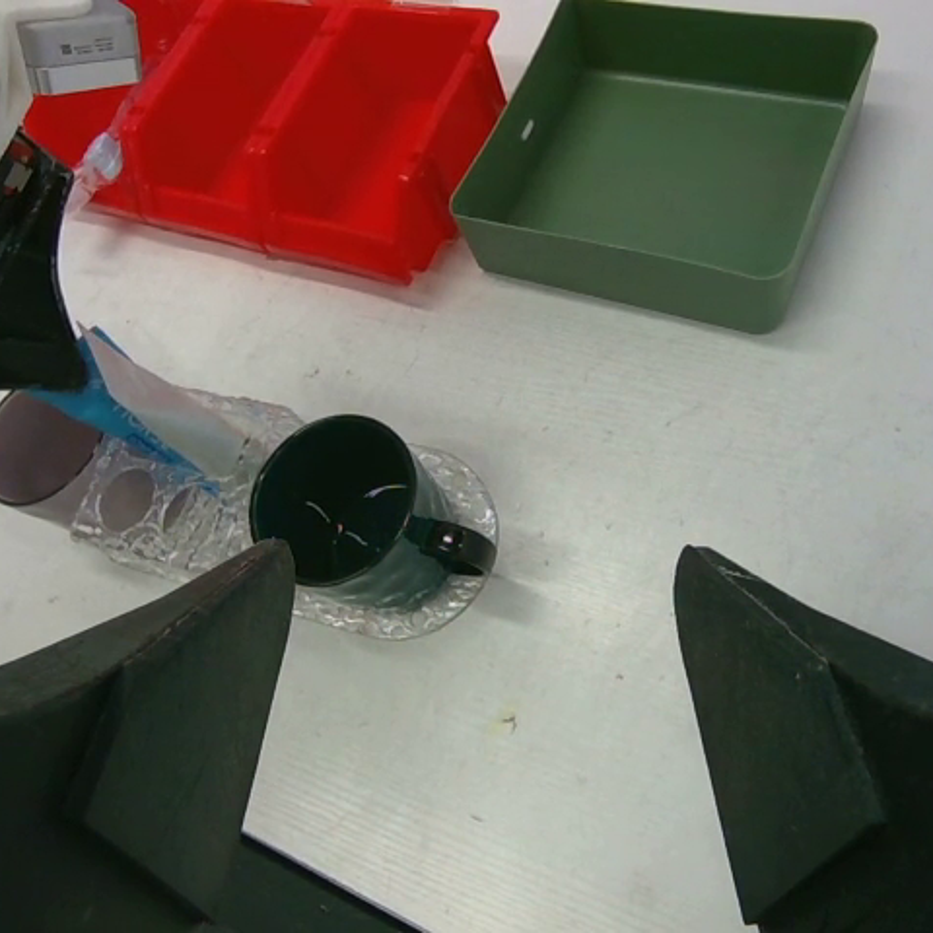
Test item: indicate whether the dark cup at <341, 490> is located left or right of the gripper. Left.
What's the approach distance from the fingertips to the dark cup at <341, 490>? 7.3 inches.
